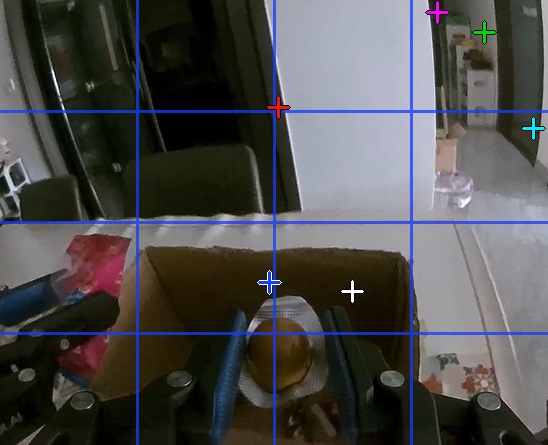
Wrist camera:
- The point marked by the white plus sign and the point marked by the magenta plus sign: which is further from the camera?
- The point marked by the magenta plus sign.
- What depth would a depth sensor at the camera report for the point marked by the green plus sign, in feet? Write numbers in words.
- Eight feet.
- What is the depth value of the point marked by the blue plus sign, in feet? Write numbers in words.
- One foot.
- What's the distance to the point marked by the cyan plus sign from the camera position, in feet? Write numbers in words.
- Six feet.
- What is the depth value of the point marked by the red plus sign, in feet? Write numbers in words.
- Four feet.
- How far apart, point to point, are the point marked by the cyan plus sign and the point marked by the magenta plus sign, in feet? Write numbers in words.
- Seven feet.
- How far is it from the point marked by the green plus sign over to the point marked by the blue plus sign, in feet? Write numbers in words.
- Twelve feet.
